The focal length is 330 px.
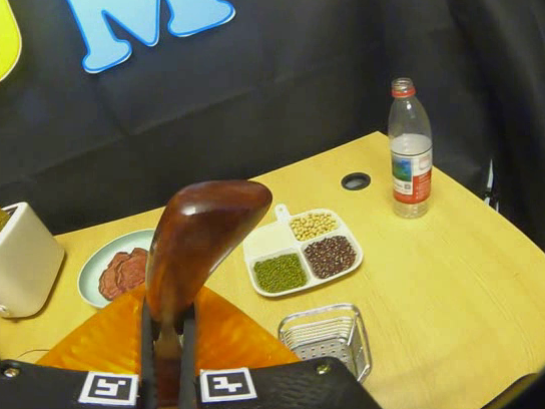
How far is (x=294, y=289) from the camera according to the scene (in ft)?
1.389

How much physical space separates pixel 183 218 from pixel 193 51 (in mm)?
625

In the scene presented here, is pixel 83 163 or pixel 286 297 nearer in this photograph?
pixel 286 297

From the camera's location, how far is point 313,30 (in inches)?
23.88

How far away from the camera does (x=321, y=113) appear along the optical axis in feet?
2.361

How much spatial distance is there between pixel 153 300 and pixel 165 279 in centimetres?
1.6

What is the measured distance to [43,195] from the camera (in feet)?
2.234

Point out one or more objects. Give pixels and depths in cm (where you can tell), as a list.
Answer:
- water bottle (410, 148)
- wire chopstick holder (327, 337)
- wooden spoon (201, 239): 9.0 cm
- plate (92, 279): 49.2 cm

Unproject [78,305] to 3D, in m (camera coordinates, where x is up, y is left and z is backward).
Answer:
(-0.215, 0.311, -0.460)

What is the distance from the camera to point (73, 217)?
737mm

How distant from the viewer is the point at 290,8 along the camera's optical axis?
1.868ft

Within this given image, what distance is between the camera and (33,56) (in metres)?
0.484

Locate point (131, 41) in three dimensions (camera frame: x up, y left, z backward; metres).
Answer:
(0.382, 0.274, -0.535)

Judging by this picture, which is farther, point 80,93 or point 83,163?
point 83,163

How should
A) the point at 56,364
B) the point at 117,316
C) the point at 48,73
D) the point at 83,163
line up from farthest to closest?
the point at 83,163 > the point at 48,73 > the point at 117,316 > the point at 56,364

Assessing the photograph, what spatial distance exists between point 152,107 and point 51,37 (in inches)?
11.85

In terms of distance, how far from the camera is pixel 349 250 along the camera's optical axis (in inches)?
18.15

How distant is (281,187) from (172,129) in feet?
0.915
